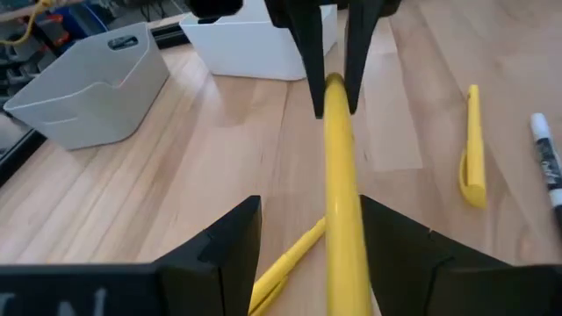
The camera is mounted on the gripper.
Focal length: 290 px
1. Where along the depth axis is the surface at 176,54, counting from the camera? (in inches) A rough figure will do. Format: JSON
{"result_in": 21}
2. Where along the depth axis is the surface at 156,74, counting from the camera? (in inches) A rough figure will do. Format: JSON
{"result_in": 18}
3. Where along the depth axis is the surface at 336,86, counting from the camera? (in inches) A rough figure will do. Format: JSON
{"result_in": 5}
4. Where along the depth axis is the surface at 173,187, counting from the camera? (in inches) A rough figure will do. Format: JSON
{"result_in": 12}
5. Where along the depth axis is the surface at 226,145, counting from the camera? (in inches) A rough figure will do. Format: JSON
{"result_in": 13}
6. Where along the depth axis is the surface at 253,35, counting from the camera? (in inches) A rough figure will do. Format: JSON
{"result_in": 13}
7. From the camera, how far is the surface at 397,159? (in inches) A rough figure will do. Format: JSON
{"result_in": 10}
